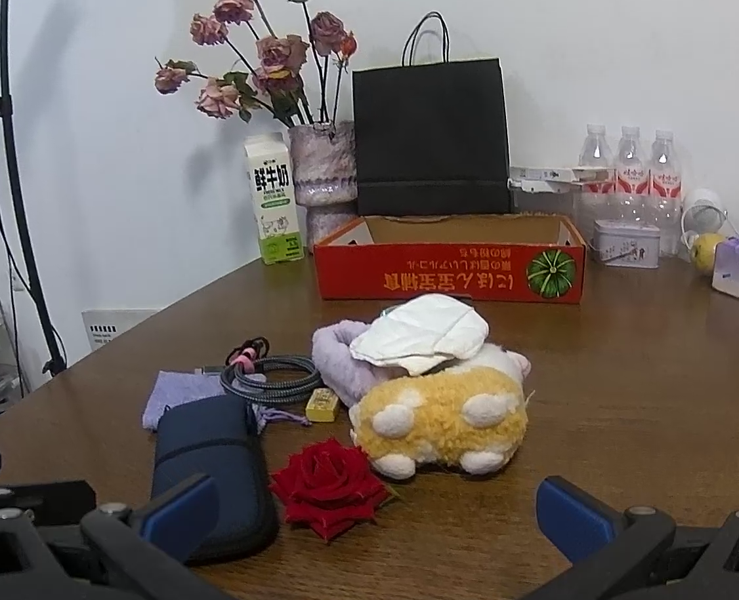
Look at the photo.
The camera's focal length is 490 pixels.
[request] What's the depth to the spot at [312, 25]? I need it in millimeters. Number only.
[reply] 693
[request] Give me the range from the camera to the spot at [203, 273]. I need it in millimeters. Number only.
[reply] 1155
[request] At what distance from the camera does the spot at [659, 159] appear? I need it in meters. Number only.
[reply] 0.725
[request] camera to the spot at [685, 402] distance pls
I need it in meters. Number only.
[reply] 0.325
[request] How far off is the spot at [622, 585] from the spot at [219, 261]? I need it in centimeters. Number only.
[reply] 115.2
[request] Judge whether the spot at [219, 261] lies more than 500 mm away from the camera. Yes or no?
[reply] Yes.
